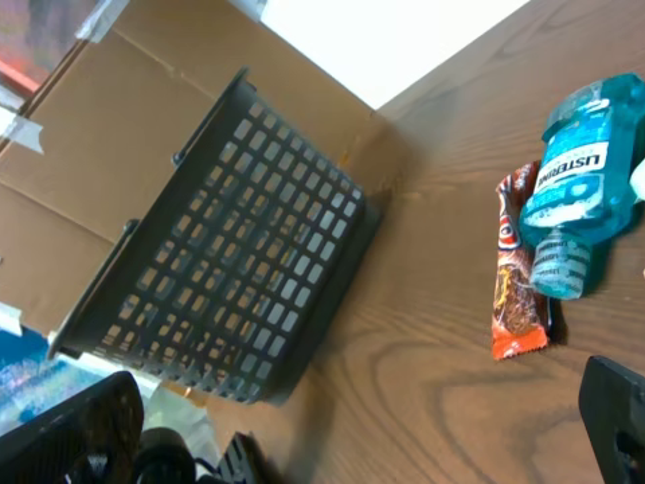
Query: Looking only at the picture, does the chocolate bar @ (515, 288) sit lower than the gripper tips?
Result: No
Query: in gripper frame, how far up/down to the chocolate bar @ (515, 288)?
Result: Down by 8.2 cm
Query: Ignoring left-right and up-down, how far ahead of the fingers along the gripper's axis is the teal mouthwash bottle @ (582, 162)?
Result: 21.3 cm
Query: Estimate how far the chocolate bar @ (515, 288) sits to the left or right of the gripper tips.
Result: Right by 11.2 cm
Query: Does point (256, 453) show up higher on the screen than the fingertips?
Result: No
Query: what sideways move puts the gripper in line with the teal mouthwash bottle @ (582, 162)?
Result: Right by 15.3 cm
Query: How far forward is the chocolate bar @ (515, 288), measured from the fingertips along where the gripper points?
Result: 18.6 cm
